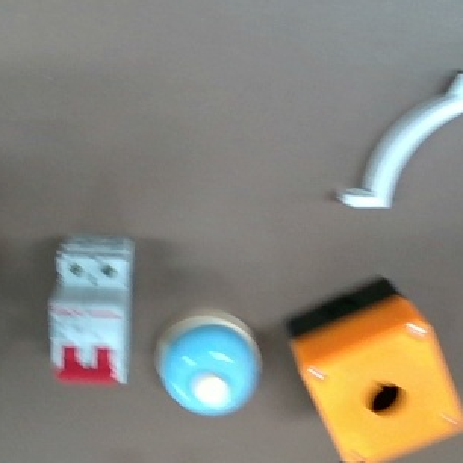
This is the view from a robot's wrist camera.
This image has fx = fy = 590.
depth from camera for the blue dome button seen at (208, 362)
34.5 cm from the camera.
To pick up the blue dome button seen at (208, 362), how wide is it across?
Close to 6.3 cm.
